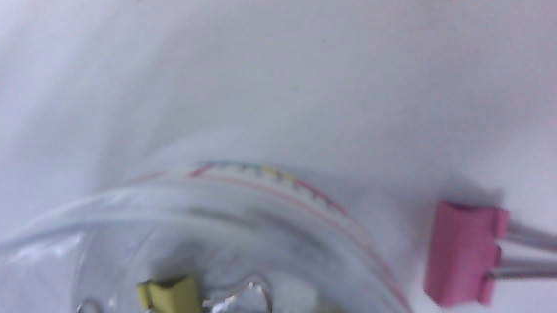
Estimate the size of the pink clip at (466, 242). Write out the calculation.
Actual size ≈ 2.6 cm
Endpoints: (455, 303), (474, 207)
Apparent size = sqrt((474 - 455)^2 + (303 - 207)^2) = 98 px
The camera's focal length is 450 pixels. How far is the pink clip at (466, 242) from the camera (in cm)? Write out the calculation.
Depth = focal length * actual size / apparent size = 450 * 2.6 / 98 = 11.9 cm
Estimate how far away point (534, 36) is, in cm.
11.1
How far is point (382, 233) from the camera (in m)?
0.12
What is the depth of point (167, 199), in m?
0.13
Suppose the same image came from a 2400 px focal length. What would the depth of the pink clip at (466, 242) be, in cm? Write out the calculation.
Depth = focal length * actual size / apparent size = 2400 * 2.6 / 98 = 63.7 cm
